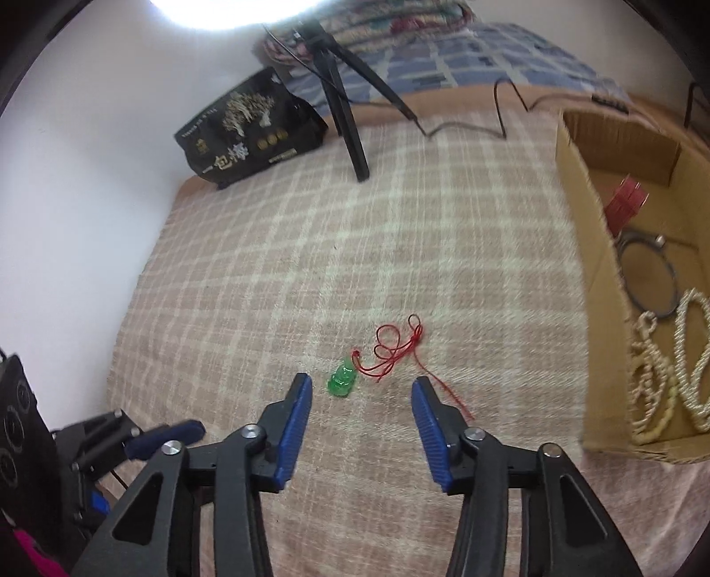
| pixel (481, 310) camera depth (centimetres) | 16.8 |
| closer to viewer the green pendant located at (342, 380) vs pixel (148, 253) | green pendant located at (342, 380) |
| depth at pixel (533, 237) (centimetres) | 17.2 |
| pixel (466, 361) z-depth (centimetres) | 15.9 |
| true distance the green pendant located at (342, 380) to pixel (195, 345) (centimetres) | 19.3 |
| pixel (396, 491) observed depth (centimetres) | 14.1 |
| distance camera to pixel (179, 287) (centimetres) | 33.7 |
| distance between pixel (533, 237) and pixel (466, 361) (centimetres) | 11.0 |
